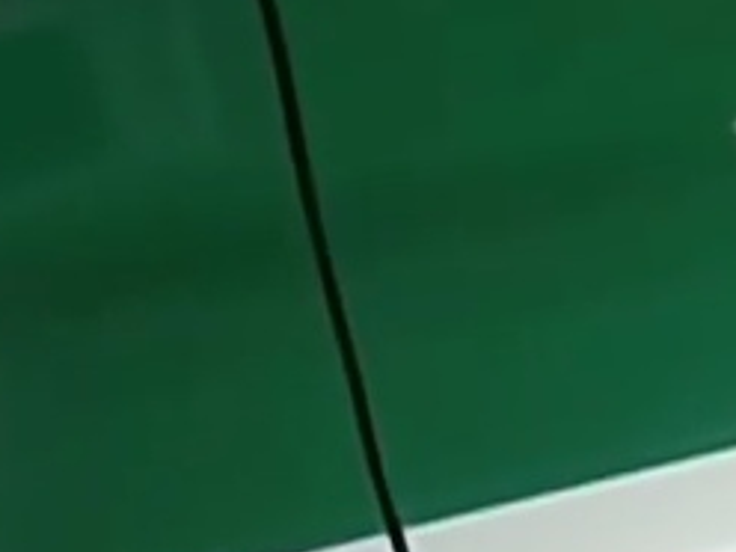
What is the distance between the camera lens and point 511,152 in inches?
37.23

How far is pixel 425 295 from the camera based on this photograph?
3.126ft

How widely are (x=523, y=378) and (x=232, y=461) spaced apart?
0.557 feet

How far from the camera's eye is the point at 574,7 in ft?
3.047

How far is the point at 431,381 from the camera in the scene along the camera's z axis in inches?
37.73

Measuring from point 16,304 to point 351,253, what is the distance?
0.586ft

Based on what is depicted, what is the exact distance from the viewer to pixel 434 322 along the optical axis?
0.956 m

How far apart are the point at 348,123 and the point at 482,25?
87 mm

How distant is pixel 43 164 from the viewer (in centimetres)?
81.7

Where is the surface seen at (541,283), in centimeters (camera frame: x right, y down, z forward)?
(9.4, 0.4, 96.3)

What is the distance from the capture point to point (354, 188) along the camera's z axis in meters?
0.932

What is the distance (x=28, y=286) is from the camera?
0.838 m

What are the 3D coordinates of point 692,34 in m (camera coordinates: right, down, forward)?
(0.172, -0.128, 0.931)

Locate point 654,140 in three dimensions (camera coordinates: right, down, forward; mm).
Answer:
(154, -72, 947)

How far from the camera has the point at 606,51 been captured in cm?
93.7
